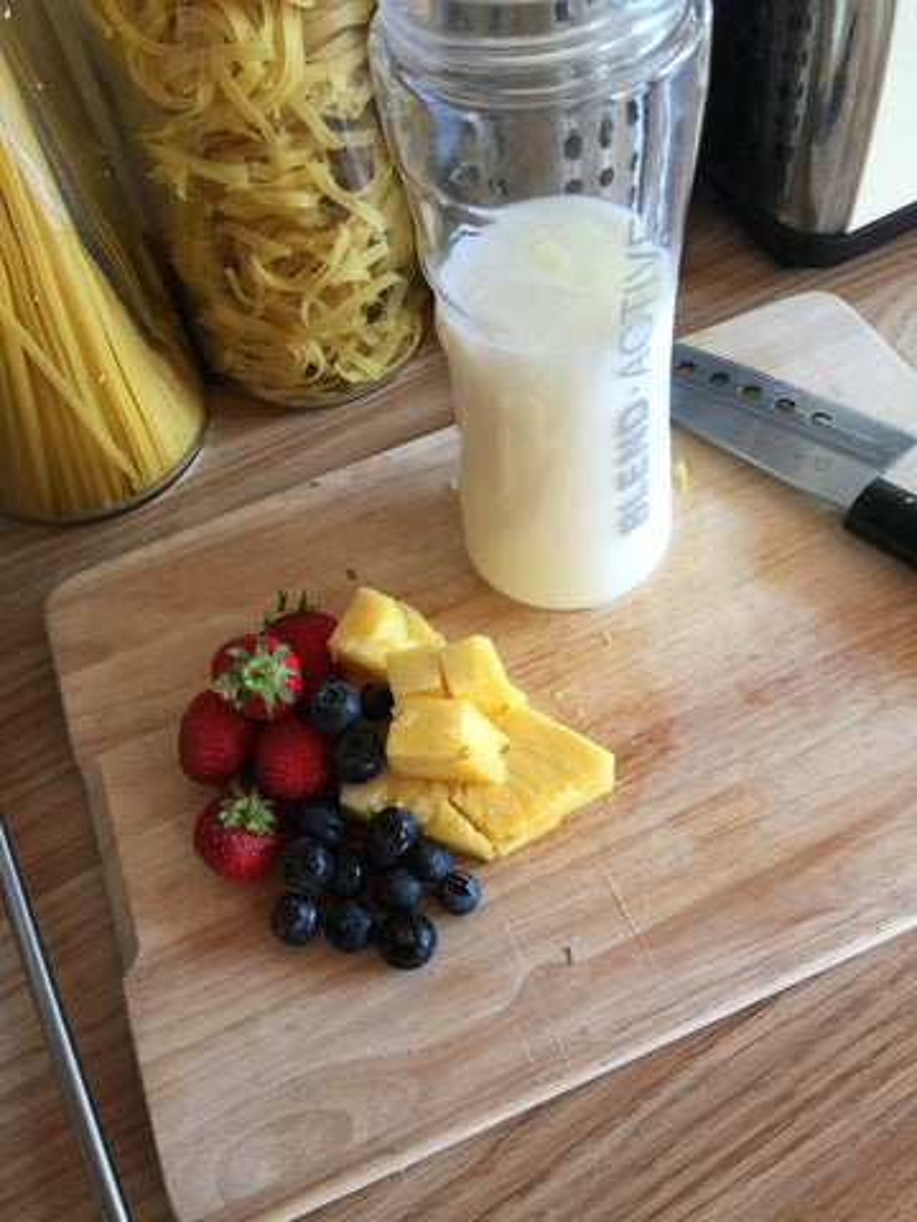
### Does a 0.04 m opening suffice to grasp the green strawberry stem at (255, 675) across its width? True or false?
True.

### The strawberry at (215, 739): how wide?
0.025 m.

